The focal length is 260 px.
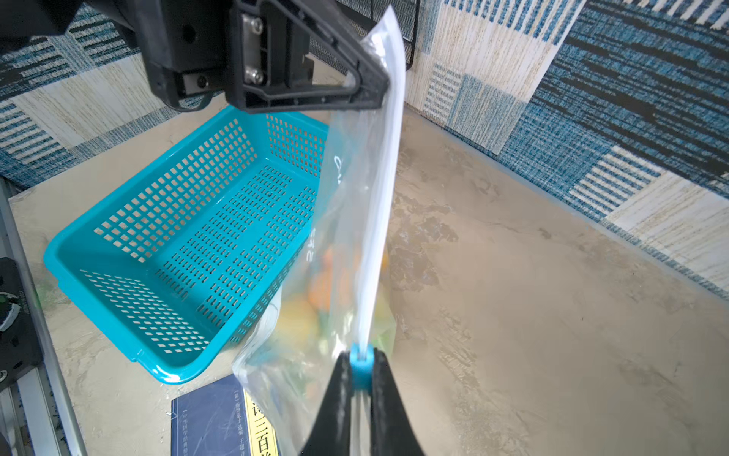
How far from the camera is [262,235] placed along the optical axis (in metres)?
0.426

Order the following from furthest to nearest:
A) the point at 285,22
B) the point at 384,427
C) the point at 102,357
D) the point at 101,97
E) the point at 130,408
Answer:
1. the point at 101,97
2. the point at 102,357
3. the point at 130,408
4. the point at 285,22
5. the point at 384,427

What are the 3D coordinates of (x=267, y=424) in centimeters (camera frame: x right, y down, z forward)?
(-10.4, 20.9, 28.7)

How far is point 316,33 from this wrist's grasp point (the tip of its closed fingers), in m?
0.133

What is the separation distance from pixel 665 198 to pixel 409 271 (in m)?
0.398

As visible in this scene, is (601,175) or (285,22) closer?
(285,22)

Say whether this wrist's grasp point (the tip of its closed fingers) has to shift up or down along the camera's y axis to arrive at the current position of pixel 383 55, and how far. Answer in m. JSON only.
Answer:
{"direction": "up", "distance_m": 0.122}

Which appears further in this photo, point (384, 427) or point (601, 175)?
point (601, 175)

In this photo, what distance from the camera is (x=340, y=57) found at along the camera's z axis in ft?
0.387

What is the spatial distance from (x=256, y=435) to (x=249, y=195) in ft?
1.100

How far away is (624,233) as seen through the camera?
0.449 meters

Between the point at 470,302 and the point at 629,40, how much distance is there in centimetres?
37.7

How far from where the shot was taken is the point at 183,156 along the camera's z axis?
39.0 cm

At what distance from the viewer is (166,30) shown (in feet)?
0.341

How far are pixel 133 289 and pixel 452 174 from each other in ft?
1.746

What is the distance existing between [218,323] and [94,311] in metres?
0.130

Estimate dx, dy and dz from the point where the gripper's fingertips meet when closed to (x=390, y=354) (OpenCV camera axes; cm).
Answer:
(3.9, 10.4, 23.3)

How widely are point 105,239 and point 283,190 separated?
249 millimetres

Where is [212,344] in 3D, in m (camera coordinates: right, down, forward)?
(-0.143, 0.108, 0.248)

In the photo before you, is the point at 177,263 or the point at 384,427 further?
the point at 177,263

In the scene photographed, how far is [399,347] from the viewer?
0.344m

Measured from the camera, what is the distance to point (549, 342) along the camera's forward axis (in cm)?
34.8

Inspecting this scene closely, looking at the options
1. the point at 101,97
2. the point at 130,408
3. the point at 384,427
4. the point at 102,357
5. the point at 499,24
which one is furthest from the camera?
the point at 101,97

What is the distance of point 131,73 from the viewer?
551mm

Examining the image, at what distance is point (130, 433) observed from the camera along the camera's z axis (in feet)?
0.981

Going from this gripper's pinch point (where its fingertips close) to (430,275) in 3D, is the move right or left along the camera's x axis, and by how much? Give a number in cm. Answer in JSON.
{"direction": "right", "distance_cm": 10.8}

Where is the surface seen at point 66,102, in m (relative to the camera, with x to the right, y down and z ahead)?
(-0.582, -0.225, 0.508)
